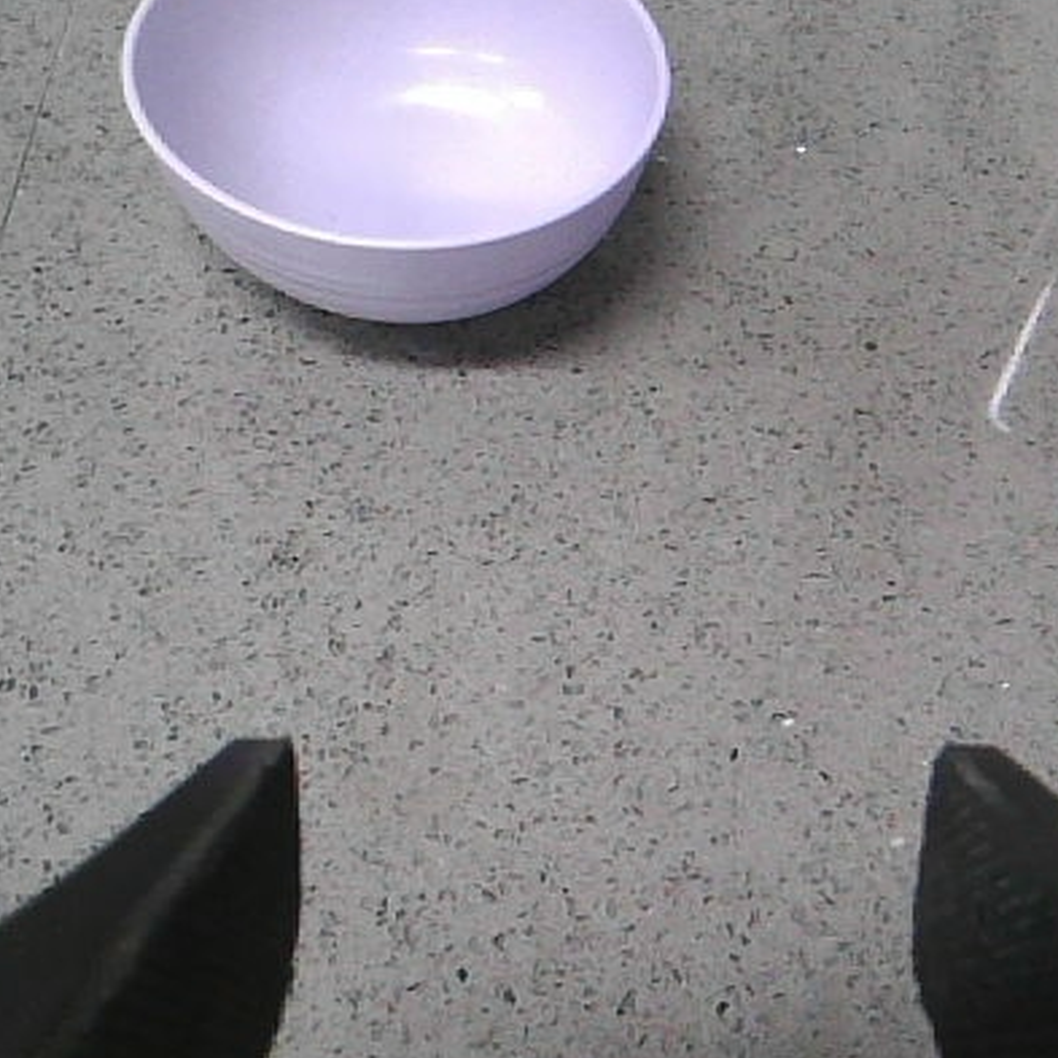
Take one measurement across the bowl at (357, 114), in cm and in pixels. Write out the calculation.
True size ≈ 12.7 cm
Edge pixels: (130, 114), (666, 114)
Apparent size = 666 - 130 = 536 px
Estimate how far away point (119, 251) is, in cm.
36.7
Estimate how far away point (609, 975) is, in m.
0.268
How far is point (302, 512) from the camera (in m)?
0.324
